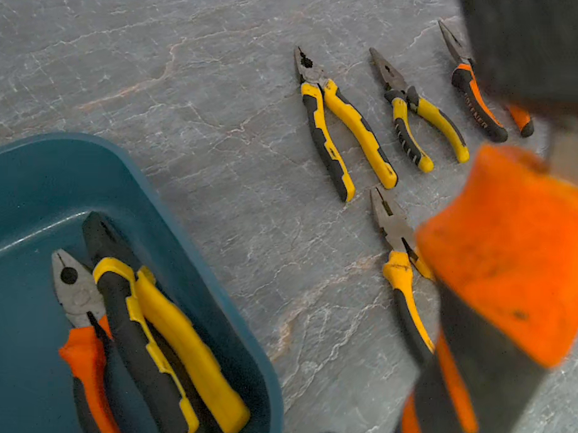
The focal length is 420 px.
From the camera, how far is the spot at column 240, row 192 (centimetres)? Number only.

35.9

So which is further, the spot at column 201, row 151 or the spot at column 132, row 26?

spot at column 132, row 26

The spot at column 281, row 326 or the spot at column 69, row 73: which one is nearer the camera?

spot at column 281, row 326

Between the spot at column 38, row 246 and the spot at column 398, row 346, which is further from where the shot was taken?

spot at column 38, row 246

